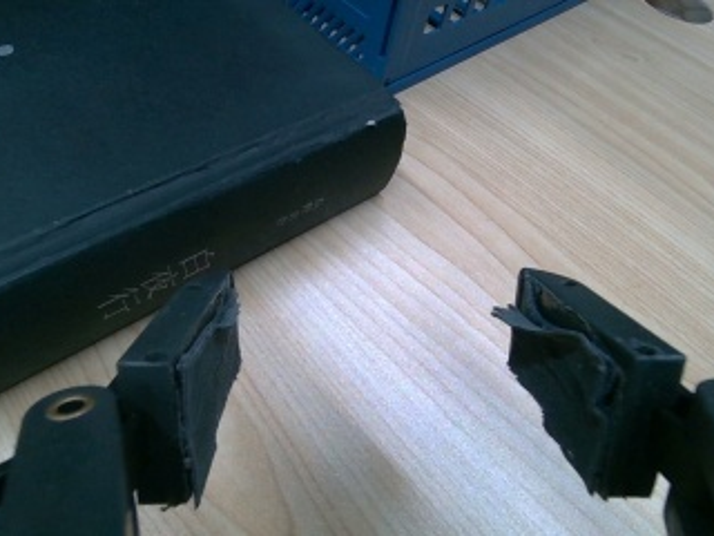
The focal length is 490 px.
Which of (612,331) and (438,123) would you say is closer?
(612,331)

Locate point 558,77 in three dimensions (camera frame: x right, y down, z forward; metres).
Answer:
(0.105, -0.100, 0.257)

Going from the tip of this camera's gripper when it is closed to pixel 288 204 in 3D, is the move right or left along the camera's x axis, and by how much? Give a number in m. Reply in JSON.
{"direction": "left", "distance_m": 0.025}

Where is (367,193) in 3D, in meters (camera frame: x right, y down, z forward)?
(0.003, -0.027, 0.176)

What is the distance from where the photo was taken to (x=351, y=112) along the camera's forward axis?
0.153 meters

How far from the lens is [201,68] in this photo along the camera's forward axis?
5.98 inches

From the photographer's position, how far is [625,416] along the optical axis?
7.1 centimetres

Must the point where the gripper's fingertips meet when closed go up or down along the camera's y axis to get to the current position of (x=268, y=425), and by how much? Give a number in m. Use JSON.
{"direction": "down", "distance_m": 0.037}

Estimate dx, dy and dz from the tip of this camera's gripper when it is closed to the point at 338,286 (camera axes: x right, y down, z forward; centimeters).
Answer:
(-1.0, 0.0, 4.9)

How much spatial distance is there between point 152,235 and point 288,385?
0.056 metres

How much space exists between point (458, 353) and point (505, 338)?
0.018 m

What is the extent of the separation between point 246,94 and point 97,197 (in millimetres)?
56

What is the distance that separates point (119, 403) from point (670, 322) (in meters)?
0.184

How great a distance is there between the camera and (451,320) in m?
0.162

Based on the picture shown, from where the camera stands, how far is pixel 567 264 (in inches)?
7.29

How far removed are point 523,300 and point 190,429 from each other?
0.216 feet

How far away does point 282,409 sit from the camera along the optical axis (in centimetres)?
13.6

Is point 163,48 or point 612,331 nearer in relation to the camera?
point 612,331

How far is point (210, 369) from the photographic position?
0.080 metres

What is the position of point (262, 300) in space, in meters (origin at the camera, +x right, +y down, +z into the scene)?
(-0.030, 0.010, 0.154)

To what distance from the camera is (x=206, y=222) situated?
0.429 feet

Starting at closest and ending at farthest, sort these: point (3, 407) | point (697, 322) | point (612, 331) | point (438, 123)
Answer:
point (612, 331), point (3, 407), point (697, 322), point (438, 123)

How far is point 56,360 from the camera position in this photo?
0.421 ft

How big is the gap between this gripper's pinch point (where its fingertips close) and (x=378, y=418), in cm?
4.6

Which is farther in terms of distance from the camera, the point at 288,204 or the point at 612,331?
the point at 288,204

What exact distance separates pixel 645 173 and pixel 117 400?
23.7 centimetres

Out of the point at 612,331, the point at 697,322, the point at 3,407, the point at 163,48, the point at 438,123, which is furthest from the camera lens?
the point at 438,123
